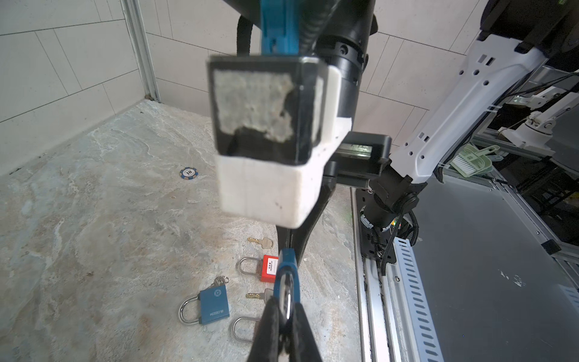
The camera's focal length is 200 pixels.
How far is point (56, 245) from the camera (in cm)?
33.5
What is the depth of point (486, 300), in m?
0.40
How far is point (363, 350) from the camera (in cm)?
31.0
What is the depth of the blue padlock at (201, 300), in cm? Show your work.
Actual size ~ 6.6 cm
Endpoints: (184, 301), (227, 299)
Apparent size = sqrt((227 - 184)**2 + (301 - 299)**2) = 43 px
Distance from the camera = focal length * actual size / apparent size = 200 * 6.6 / 43 = 30.7 cm
